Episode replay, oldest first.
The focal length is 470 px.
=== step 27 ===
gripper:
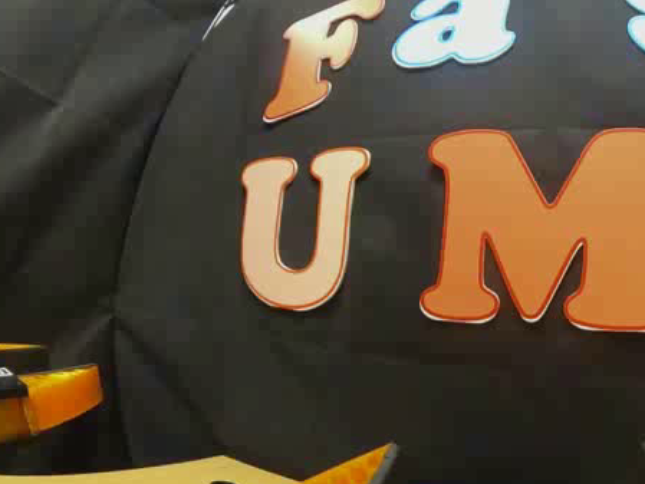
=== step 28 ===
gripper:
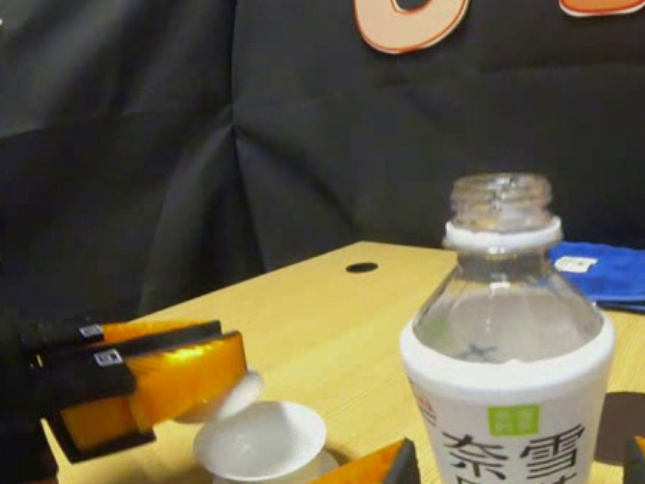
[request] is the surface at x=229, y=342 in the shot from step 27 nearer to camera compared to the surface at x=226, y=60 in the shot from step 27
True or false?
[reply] true
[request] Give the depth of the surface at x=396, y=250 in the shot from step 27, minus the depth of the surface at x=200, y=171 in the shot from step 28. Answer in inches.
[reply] -11.9 inches
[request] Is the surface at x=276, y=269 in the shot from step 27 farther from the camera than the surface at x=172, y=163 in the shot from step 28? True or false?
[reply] false
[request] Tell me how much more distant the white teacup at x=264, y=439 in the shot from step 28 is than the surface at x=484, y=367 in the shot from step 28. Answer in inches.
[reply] roughly 6.4 inches
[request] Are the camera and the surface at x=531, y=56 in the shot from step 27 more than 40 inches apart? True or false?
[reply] false
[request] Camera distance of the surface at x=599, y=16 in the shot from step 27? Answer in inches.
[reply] roughly 21.2 inches
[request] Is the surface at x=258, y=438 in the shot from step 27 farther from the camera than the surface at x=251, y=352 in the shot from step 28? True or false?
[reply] true
